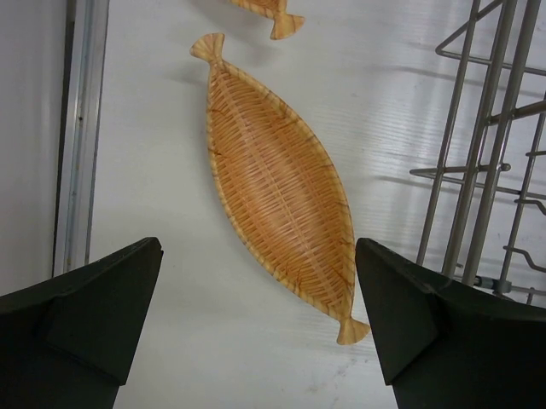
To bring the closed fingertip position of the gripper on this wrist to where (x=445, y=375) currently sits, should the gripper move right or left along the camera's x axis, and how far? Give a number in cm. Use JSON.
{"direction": "right", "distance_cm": 4.5}

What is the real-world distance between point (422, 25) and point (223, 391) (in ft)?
1.397

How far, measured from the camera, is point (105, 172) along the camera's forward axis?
0.333 meters

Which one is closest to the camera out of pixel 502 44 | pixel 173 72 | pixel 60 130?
pixel 502 44

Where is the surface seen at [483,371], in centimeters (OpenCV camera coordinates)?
(4.1, 3.2, 6.4)

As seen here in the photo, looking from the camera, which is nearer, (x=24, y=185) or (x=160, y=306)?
(x=160, y=306)

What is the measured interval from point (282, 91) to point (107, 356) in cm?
28.5

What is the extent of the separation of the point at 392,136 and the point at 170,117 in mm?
223

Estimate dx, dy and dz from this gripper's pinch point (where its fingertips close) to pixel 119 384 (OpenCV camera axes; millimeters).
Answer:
(-45, 41, -41)

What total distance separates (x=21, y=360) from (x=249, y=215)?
0.256 metres

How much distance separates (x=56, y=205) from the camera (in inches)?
15.18

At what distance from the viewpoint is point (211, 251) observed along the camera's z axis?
1.116 ft

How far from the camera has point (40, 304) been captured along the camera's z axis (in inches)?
2.88

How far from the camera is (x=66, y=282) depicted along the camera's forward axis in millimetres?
90

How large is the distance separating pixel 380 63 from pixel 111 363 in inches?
13.14

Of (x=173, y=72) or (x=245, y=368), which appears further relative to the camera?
(x=245, y=368)

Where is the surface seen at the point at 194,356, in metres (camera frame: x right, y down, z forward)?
(-0.085, 0.155, 0.349)

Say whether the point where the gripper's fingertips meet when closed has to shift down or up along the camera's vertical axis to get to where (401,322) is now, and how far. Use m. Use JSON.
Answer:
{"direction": "down", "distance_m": 0.018}

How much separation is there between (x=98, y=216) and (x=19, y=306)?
29.2 centimetres

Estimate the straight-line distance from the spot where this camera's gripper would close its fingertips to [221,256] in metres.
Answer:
0.200

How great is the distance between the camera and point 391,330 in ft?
0.356

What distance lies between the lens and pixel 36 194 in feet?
1.232

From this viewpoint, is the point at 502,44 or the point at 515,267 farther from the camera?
the point at 515,267

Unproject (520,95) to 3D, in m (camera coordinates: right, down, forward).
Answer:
(0.245, -0.114, 0.329)

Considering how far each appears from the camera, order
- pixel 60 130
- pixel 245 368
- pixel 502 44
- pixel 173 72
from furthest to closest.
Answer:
1. pixel 60 130
2. pixel 245 368
3. pixel 173 72
4. pixel 502 44

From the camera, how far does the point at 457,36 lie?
11.88 inches

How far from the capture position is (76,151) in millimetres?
360
